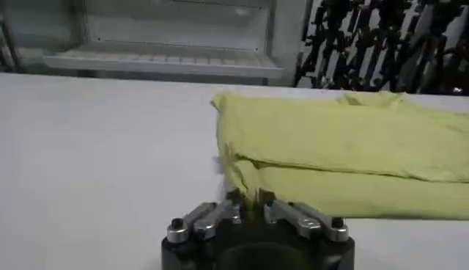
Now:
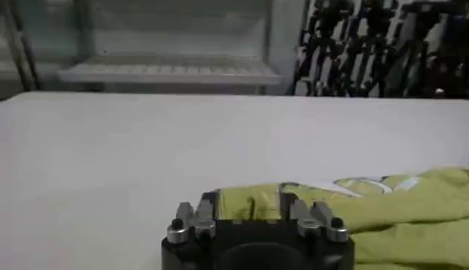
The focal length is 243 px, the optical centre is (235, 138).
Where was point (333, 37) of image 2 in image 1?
[341, 28]
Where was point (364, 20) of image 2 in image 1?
[376, 10]
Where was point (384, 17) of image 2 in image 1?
[398, 8]
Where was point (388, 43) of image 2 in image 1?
[401, 38]
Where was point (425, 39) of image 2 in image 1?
[443, 34]
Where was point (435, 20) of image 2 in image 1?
[455, 13]
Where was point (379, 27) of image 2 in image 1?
[393, 18]
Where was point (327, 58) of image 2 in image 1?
[335, 51]
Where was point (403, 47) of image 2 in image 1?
[418, 42]
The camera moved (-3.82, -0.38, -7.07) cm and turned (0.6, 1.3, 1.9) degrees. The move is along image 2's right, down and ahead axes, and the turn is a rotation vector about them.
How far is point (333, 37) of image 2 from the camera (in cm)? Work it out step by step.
Same point in image 1: (341, 28)
Lens distortion: small
Without the rotation = (341, 28) rotated by (-0.6, -1.3, -1.9) degrees = (330, 29)
Shift in y = 29 - 37 = -8 px, too small to triangulate
Depth ≈ 108.5 cm
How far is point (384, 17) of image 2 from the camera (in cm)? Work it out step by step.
Same point in image 1: (398, 8)
Lens distortion: small
Without the rotation = (398, 8) rotated by (-0.6, -1.3, -1.9) degrees = (385, 8)
Shift in y = 8 - 17 = -9 px, too small to triangulate
Depth ≈ 115.0 cm
